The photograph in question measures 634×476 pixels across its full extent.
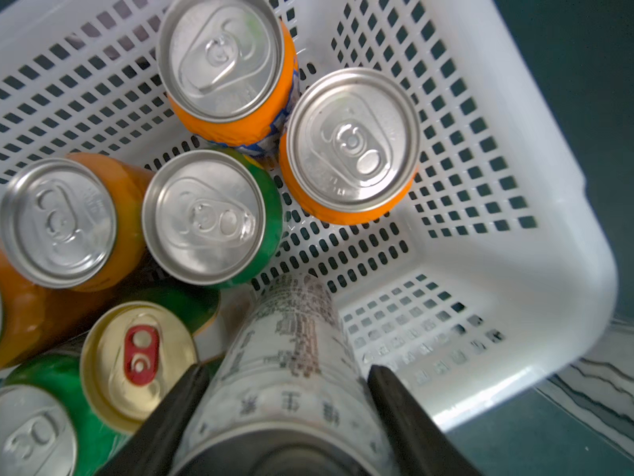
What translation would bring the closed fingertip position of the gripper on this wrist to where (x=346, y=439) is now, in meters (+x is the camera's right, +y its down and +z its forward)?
(0.016, -0.008, -0.037)

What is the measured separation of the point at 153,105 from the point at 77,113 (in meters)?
0.048

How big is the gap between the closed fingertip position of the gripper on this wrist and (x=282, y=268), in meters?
0.134

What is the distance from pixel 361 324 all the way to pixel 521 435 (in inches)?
6.74

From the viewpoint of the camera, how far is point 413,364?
0.502 feet

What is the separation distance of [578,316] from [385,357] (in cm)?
8.9

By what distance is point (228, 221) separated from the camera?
4.41 inches

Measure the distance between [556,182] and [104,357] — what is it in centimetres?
21.4

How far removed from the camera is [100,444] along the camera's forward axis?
0.392ft

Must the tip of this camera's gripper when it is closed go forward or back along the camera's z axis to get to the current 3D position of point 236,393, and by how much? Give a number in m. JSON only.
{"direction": "back", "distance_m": 0.032}

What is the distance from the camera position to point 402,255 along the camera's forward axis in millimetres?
229

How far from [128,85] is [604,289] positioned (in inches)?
10.91

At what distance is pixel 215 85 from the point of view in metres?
0.107

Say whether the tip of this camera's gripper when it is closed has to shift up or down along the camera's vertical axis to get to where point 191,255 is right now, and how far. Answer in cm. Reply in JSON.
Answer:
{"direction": "up", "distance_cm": 4.1}

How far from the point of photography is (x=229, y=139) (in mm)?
118

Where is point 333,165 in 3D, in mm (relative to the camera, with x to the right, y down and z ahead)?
(6, -28, 111)

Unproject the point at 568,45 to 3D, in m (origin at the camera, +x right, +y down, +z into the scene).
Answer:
(0.198, -0.143, 0.229)

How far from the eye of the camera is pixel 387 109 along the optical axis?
4.34 inches

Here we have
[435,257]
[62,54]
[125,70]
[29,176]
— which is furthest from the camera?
[435,257]

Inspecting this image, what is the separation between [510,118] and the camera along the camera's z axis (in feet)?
0.418

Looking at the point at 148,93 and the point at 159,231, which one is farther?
the point at 148,93

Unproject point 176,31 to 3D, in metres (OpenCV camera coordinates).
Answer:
(-0.059, -0.081, 0.104)

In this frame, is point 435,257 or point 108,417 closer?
point 108,417

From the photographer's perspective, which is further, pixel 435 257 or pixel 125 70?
pixel 435 257

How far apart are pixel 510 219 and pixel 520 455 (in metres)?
0.212

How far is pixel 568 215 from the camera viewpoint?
5.09 inches

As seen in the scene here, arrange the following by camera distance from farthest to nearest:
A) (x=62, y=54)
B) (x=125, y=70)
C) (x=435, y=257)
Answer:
(x=435, y=257) → (x=125, y=70) → (x=62, y=54)
